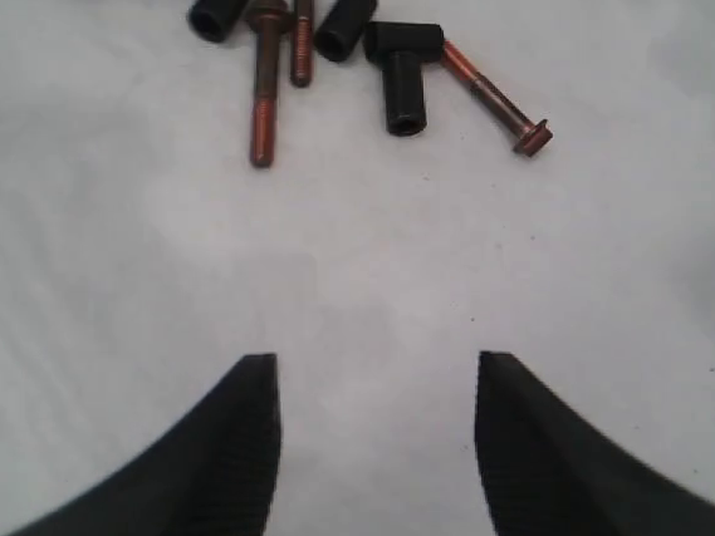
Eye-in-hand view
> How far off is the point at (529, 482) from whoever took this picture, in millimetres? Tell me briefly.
In camera coordinates, the point at (529, 482) has a depth of 89mm.
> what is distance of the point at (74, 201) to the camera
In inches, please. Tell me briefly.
The distance between the lens and the point at (74, 201) is 9in.
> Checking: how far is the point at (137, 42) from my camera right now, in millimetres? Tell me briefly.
From where the picture was taken, the point at (137, 42) is about 246mm away.
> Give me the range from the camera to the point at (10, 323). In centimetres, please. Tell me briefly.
The estimated depth of the point at (10, 323) from the camera is 20cm.
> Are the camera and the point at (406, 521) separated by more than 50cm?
No.
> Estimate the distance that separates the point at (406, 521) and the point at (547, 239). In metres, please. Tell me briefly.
The point at (406, 521) and the point at (547, 239) are 0.13m apart.
